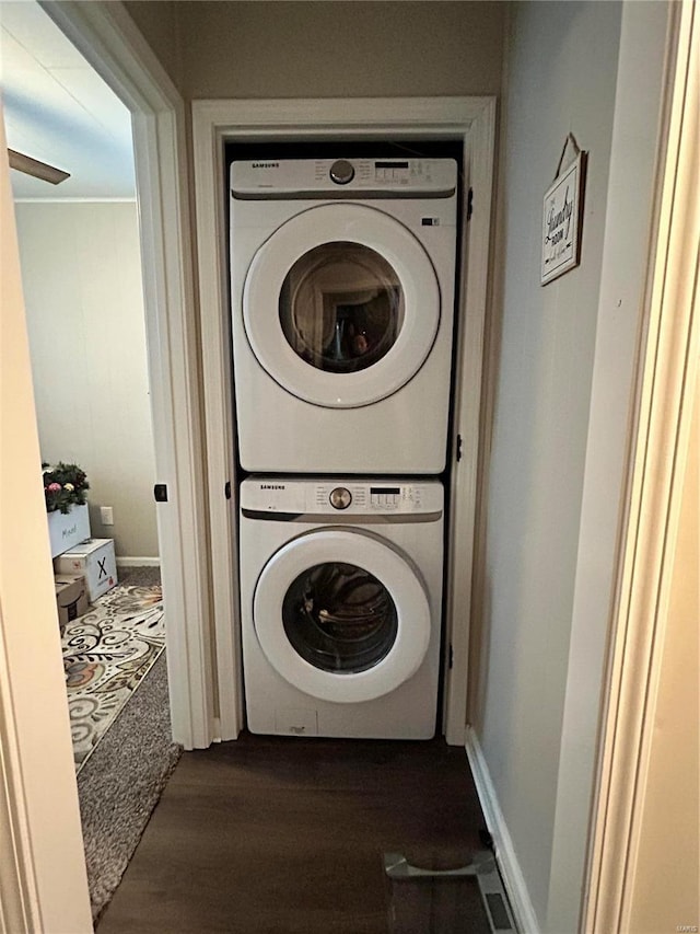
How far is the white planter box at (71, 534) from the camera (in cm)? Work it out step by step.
Edges: (54, 511), (58, 556)
Physical size ≈ 24.1 cm
Apparent size = √((58 − 54)² + (556 − 511)²) = 45 px
Focal length ≈ 560 px
Distance = focal length × physical size ÷ apparent size = 560 × 24.1 ÷ 45 = 299.9 cm
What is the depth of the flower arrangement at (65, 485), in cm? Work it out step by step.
Edges: (62, 462), (63, 514)
Physical size ≈ 27.5 cm
Apparent size = √((63 − 62)² + (514 − 462)²) = 52 px
Distance = focal length × physical size ÷ apparent size = 560 × 27.5 ÷ 52 = 296.2 cm
